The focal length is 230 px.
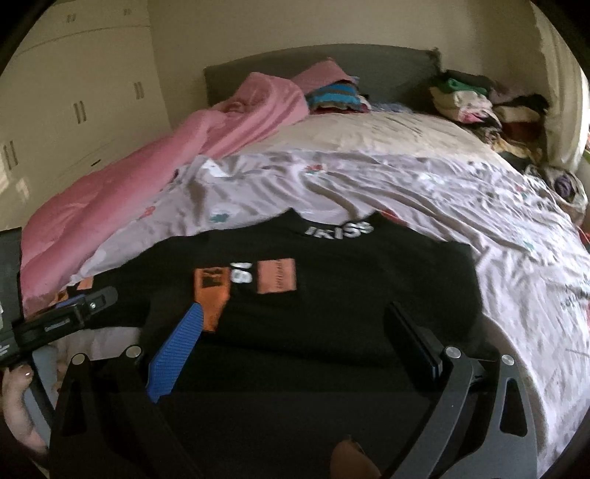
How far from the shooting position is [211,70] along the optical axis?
158.7cm

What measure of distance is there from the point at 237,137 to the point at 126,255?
660mm

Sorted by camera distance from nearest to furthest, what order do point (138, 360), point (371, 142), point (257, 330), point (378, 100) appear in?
1. point (138, 360)
2. point (257, 330)
3. point (371, 142)
4. point (378, 100)

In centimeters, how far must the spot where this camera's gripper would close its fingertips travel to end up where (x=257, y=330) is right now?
9.3

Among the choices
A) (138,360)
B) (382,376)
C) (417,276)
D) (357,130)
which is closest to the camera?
(138,360)

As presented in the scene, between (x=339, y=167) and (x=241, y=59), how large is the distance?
1889 mm

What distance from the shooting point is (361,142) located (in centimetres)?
73.2

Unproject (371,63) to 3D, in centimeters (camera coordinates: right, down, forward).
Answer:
(61.9, -142.2, 130.8)

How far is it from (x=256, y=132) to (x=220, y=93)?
1.318 meters

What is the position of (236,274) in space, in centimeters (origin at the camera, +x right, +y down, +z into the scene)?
(-6.7, 3.8, 25.9)

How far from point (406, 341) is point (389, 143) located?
0.808 meters

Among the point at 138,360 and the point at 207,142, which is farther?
the point at 207,142

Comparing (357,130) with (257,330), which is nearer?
(257,330)

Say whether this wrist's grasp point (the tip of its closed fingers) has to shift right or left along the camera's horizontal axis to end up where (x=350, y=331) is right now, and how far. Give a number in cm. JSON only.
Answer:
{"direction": "right", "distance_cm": 5.2}

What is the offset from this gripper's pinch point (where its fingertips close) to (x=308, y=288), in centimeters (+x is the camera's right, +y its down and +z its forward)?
(1.5, 1.4, 11.1)

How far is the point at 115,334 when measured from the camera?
0.215 m

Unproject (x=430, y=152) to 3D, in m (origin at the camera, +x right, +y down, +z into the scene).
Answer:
(0.472, -0.308, 0.631)

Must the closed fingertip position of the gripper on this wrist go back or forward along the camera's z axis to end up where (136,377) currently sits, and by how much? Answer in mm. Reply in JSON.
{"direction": "back", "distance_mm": 76}

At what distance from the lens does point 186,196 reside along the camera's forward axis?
1.749ft

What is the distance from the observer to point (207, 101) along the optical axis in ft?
6.293

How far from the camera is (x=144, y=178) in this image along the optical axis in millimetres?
511

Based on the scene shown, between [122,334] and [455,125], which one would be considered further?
[455,125]

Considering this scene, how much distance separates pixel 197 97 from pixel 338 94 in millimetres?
1584

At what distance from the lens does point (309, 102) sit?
4.280ft

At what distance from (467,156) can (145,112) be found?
9.148 ft

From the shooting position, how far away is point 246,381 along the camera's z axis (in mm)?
172

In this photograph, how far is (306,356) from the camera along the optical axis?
0.180 meters
